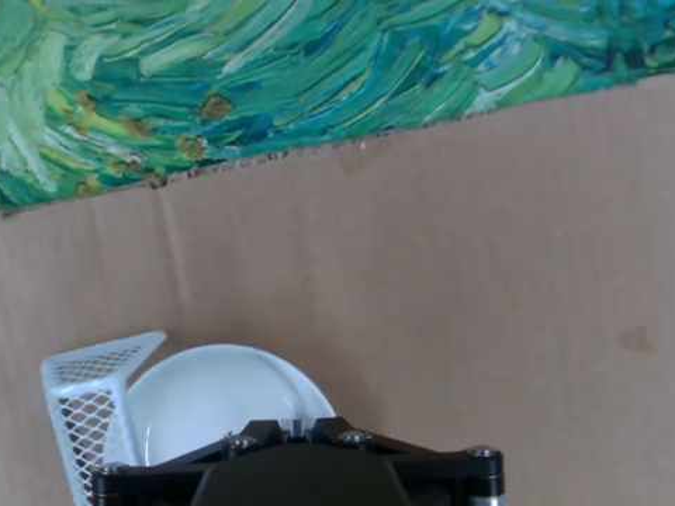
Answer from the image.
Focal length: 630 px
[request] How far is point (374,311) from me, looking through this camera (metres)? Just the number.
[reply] 0.282
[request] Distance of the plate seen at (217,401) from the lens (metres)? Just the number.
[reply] 0.268
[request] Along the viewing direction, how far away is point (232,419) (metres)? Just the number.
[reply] 0.269
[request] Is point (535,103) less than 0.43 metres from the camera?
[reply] yes
